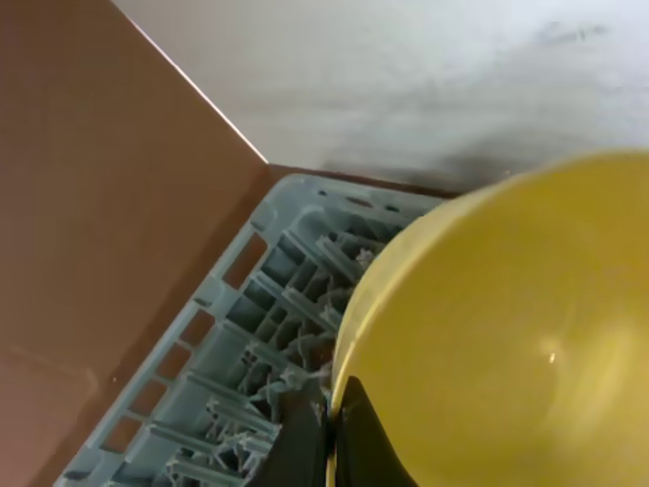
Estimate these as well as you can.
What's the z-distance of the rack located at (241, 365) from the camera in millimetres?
470
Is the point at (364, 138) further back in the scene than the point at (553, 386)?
yes
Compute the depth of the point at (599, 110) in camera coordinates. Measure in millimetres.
277
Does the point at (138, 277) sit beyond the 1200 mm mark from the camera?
no
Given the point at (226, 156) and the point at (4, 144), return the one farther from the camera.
point at (226, 156)
